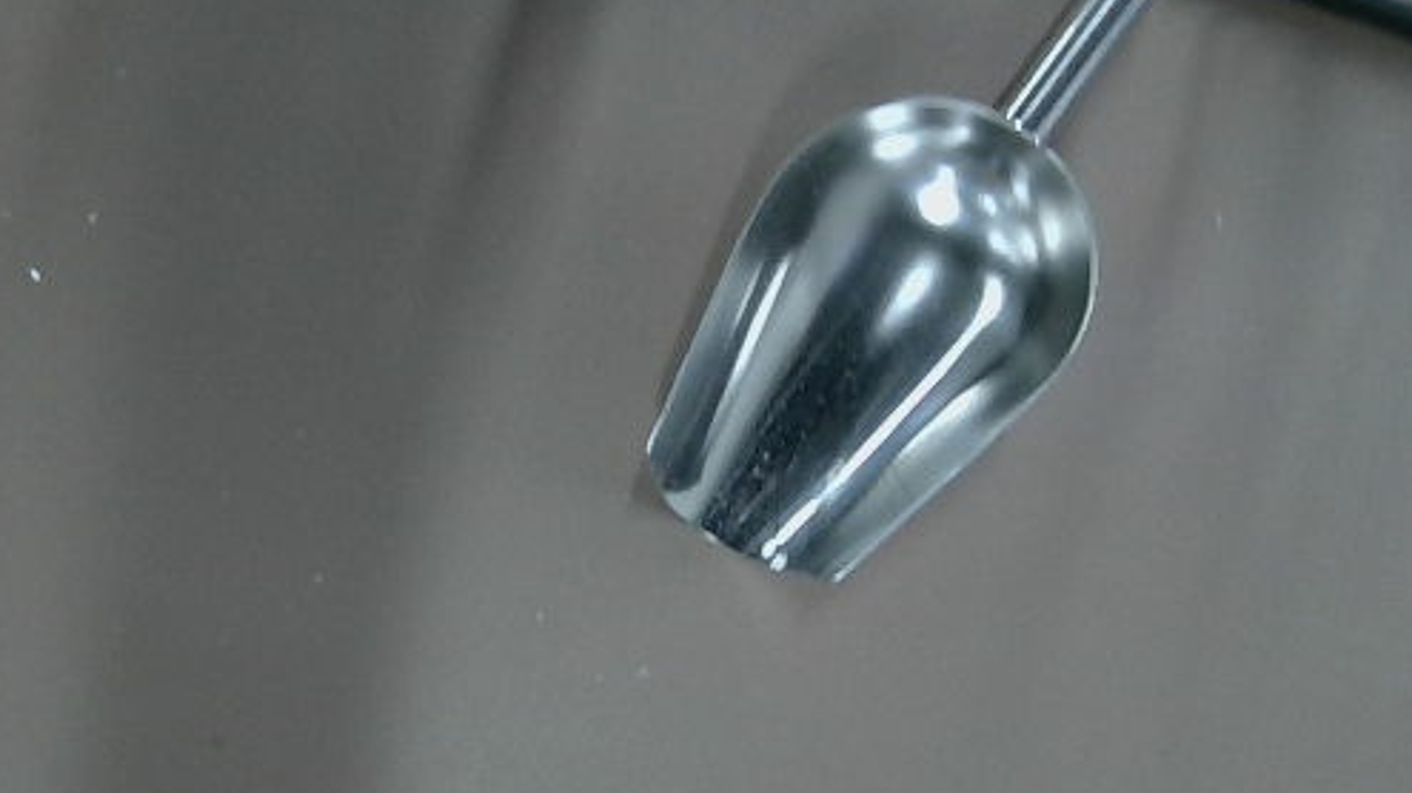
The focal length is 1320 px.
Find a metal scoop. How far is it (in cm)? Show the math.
Location: (902, 295)
Endpoints: (886, 103), (1087, 304)
Apparent size = √((1087 - 886)² + (304 - 103)²) = 284 px
Actual size ≈ 8.1 cm
Depth = focal length × actual size / apparent size = 1320 × 8.1 / 284 = 37.6 cm
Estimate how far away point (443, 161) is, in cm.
38.7
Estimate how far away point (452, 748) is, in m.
0.400
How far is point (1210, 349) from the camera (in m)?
0.411
